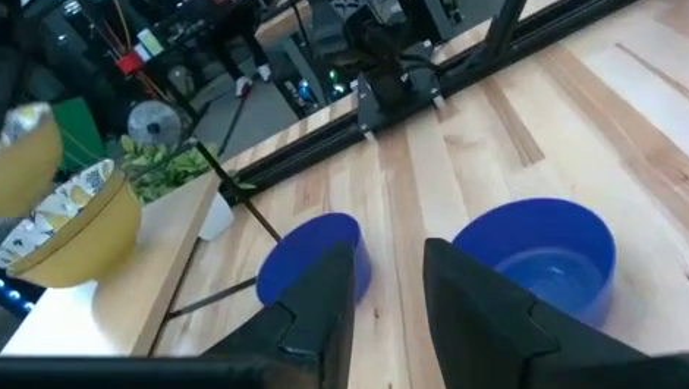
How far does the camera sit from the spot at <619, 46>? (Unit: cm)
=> 51.9 centimetres
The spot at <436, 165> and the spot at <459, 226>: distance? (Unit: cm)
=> 11.5 centimetres
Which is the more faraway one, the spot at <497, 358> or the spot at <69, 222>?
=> The spot at <69, 222>
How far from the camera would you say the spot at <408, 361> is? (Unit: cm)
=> 36.6 centimetres
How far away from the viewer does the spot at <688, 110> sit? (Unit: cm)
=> 39.6 centimetres
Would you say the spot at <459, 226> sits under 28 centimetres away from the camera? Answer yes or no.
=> No
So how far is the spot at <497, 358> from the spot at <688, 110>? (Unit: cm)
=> 43.7 centimetres
